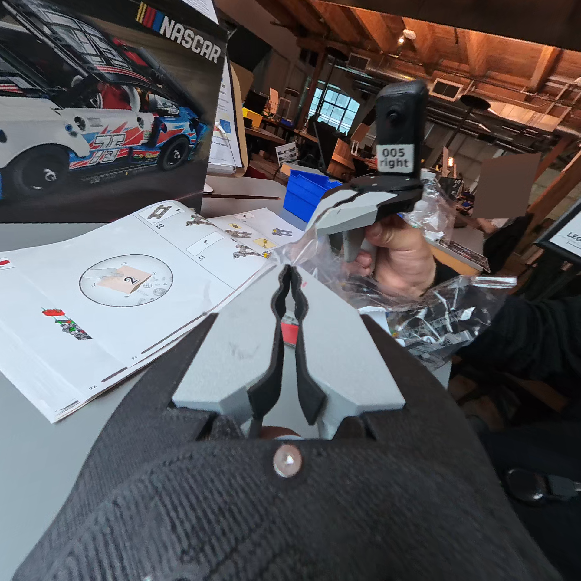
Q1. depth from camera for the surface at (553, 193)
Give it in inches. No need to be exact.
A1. ~111 inches.

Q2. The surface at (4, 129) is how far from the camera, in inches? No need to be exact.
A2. ~9 inches.

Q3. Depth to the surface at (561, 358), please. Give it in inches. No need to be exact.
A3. ~13 inches.

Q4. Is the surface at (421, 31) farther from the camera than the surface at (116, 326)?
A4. Yes.

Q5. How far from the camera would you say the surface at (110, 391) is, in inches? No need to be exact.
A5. ~7 inches.

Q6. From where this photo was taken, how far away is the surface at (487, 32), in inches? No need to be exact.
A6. ~109 inches.

